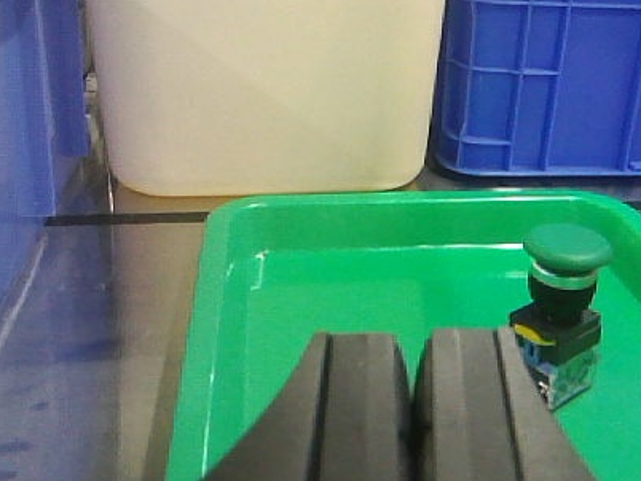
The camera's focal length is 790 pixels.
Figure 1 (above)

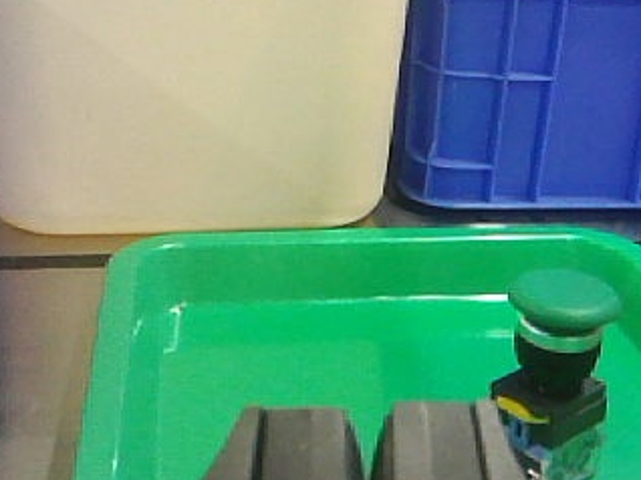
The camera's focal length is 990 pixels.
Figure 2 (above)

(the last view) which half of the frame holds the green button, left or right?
right

